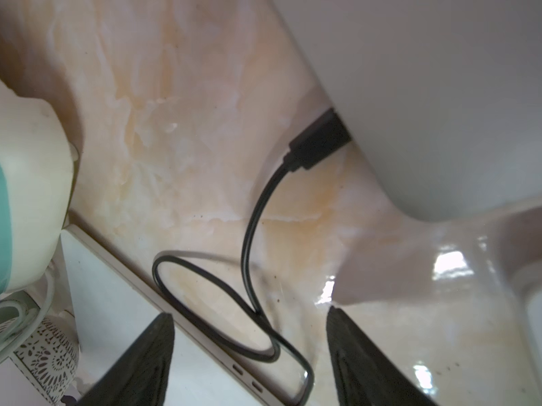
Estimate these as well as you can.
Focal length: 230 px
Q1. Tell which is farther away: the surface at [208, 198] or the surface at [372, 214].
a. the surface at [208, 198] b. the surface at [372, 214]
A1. a. the surface at [208, 198]

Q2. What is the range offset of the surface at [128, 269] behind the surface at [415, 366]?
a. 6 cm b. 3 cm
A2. a. 6 cm

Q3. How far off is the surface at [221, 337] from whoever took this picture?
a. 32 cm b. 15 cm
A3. b. 15 cm

